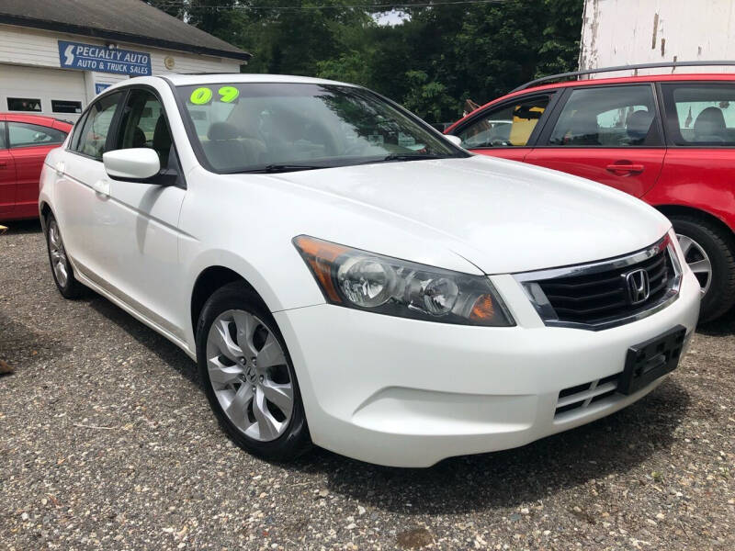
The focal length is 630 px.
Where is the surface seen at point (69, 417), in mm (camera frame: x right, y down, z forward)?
(-1401, 667, 2977)

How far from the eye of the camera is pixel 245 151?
9.63 feet

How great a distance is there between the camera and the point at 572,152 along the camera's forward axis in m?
4.36

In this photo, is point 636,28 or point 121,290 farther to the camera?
point 636,28

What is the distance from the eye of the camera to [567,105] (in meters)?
4.52

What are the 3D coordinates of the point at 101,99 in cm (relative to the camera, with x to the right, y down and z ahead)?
(-174, -115, 413)

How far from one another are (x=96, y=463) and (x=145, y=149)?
1385mm

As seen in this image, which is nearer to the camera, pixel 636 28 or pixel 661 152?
pixel 661 152

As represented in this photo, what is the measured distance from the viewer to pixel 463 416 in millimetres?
2012

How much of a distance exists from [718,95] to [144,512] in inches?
152

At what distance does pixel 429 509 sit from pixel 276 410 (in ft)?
2.25

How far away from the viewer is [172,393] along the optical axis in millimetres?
3180

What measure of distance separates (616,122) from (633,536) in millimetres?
2992

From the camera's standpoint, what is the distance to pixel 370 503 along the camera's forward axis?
228 cm

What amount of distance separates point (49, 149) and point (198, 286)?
5.99 metres

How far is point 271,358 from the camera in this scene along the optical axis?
2.34 meters

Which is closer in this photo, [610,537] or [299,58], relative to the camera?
[610,537]

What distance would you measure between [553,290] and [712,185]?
224 cm

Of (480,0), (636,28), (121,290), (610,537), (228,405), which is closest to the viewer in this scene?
(610,537)

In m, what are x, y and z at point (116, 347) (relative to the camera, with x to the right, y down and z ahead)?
(-1.50, 0.43, 3.79)

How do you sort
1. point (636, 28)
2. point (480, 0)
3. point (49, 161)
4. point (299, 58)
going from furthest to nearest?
1. point (299, 58)
2. point (480, 0)
3. point (636, 28)
4. point (49, 161)

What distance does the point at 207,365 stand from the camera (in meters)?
2.69

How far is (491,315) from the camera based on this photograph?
1.98 m
